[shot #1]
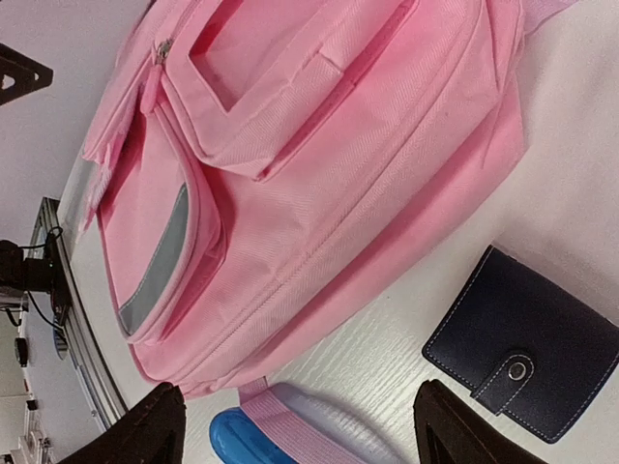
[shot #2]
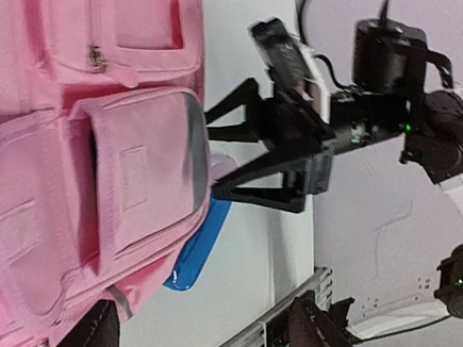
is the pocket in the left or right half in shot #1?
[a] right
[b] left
b
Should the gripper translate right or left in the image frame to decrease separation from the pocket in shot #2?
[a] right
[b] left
b
